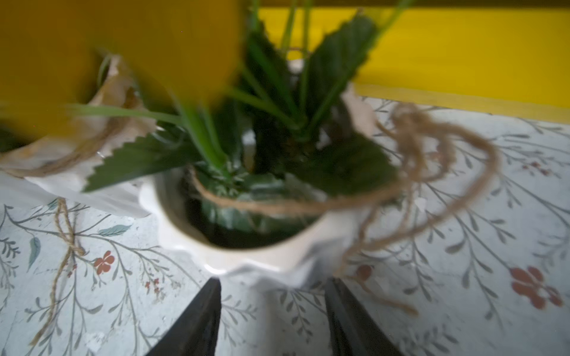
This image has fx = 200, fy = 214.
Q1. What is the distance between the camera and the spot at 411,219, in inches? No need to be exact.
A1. 5 inches.

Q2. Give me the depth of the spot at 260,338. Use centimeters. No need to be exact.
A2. Around 11 centimeters.

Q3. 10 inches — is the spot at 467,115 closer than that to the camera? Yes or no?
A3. Yes.

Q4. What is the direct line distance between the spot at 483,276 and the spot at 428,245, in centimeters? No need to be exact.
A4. Somewhere around 3 centimeters.

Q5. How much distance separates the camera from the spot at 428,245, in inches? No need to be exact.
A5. It's roughly 5 inches from the lens.

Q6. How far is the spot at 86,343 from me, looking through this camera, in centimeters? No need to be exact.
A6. 12 centimeters from the camera.

